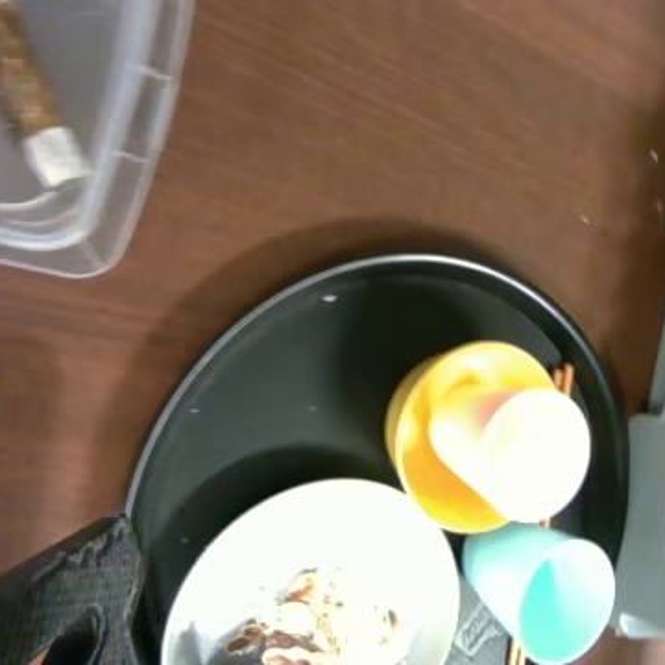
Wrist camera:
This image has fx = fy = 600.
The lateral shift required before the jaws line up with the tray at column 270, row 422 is 92 mm to the left.
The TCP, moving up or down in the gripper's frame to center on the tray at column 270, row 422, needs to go 135 mm down.
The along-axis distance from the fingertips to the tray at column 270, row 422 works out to 230 mm.
